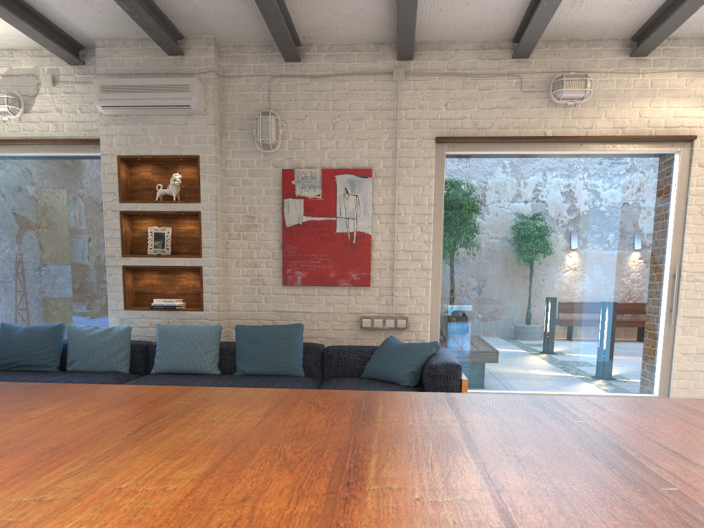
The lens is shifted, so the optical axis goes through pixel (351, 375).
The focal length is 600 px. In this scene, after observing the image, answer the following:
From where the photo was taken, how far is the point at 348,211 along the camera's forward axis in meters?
4.95

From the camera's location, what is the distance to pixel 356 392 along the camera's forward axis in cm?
119

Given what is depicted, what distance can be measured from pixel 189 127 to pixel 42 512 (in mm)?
4849

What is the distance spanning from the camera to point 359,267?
5.01 metres

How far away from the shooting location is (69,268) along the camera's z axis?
17.5 feet

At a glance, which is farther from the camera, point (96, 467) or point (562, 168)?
point (562, 168)

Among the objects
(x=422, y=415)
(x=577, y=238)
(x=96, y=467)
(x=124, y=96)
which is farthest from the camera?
(x=577, y=238)

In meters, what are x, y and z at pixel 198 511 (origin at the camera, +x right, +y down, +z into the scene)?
(-0.14, 0.13, 0.56)

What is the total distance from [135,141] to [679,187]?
440 cm

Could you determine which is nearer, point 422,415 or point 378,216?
point 422,415

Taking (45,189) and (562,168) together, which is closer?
(562,168)

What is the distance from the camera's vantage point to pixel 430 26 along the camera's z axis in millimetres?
4474

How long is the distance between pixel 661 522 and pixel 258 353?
416 cm

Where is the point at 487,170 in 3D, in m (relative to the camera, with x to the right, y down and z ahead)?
(1.12, -1.69, 4.94)

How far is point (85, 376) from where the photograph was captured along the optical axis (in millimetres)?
4505

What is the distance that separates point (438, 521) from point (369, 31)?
489 centimetres

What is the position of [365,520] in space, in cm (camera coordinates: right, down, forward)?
(1, 13, 55)

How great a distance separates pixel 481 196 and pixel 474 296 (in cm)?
83

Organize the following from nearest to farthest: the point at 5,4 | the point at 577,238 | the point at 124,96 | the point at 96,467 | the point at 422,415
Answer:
the point at 96,467 → the point at 422,415 → the point at 5,4 → the point at 124,96 → the point at 577,238

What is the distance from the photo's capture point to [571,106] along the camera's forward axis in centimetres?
473

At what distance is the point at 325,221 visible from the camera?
4.97 m

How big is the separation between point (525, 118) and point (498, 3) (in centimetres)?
92

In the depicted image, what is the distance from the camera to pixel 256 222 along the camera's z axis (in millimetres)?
5049
